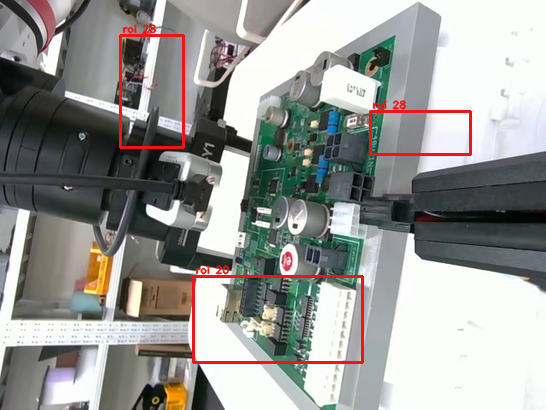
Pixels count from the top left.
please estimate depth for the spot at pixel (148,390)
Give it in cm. 230.9
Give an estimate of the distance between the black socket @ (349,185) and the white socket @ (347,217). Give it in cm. 1.4
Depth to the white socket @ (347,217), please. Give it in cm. 14.2
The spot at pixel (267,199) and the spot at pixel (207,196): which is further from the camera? spot at pixel (267,199)
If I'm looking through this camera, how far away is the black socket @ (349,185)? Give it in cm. 13.8
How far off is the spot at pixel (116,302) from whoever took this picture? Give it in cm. 226.0
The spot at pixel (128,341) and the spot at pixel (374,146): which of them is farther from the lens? spot at pixel (128,341)
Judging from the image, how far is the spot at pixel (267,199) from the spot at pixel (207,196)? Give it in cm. 6.5
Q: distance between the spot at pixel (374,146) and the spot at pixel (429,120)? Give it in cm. 2.9
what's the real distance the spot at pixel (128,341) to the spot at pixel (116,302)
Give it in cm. 27.8
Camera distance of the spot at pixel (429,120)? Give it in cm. 15.0
